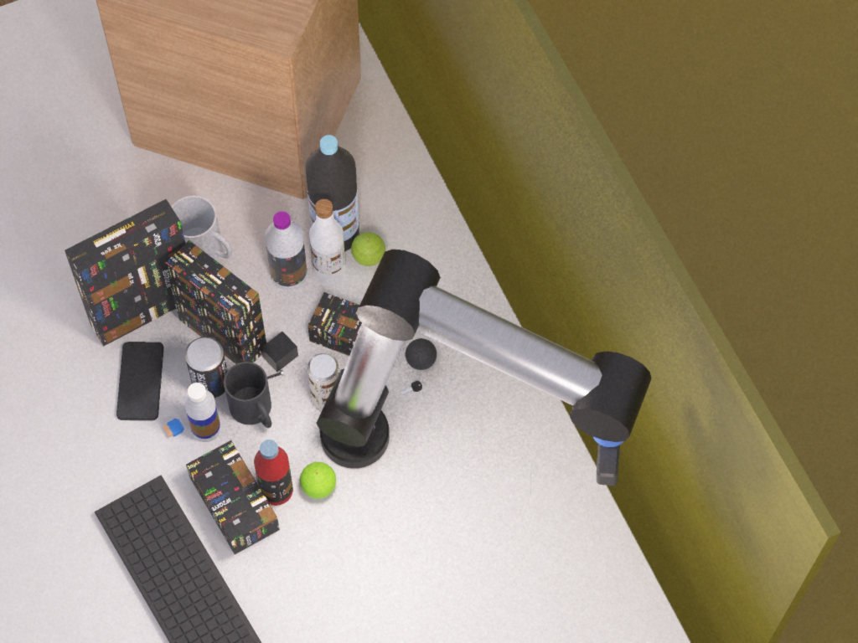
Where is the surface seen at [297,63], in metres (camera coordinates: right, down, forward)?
(-0.221, -0.435, 3.101)

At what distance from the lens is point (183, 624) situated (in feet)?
10.06

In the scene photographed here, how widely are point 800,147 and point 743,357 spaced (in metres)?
0.59

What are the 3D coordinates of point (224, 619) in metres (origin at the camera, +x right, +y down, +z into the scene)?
(-0.340, 0.496, 3.070)

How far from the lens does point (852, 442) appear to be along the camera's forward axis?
4.12 metres

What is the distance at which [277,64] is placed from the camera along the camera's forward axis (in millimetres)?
3076

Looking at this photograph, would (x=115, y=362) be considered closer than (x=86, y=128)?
Yes

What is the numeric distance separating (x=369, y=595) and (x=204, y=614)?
276 mm

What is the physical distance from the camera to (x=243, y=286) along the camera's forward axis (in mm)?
3129

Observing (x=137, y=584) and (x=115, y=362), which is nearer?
(x=137, y=584)

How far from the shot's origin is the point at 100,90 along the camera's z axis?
140.40 inches

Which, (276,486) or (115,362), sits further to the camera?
(115,362)

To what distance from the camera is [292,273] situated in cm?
331.5

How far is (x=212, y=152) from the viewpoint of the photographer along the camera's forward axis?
3.42 meters

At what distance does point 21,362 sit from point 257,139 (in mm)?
583

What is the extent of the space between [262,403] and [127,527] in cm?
31.0

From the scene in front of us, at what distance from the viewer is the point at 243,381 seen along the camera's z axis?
10.668 feet

